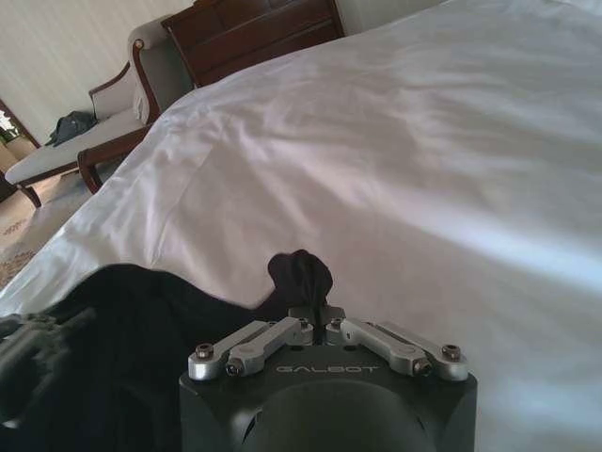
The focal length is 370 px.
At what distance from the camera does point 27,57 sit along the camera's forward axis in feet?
10.722

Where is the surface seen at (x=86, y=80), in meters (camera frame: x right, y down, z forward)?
(-1.915, -1.351, 3.336)

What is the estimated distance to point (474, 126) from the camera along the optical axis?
0.429 m

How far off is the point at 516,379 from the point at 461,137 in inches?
10.92

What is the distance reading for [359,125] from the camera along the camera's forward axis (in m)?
0.562

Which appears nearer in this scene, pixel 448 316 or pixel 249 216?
pixel 448 316

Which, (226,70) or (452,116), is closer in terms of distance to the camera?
(452,116)

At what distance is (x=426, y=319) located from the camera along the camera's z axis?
0.285 metres

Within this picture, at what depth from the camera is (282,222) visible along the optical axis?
0.461 meters

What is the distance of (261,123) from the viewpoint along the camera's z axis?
74.8 centimetres

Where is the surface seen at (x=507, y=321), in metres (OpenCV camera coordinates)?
(0.152, 0.067, 0.262)

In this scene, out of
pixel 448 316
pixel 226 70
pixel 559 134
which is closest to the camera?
pixel 448 316

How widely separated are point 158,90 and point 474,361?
9.368 feet

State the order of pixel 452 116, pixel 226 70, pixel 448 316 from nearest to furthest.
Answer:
pixel 448 316, pixel 452 116, pixel 226 70

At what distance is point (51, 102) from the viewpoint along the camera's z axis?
3.504 metres

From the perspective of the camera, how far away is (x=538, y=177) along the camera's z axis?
328 mm

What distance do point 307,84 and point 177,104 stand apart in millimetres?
594

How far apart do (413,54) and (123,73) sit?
314.1 centimetres

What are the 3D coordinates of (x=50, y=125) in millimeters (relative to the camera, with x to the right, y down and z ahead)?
(-2459, -1029, 3659)

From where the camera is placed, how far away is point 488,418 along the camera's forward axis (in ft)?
0.738

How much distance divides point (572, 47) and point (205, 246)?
594 millimetres

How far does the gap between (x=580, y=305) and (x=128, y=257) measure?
0.531 metres
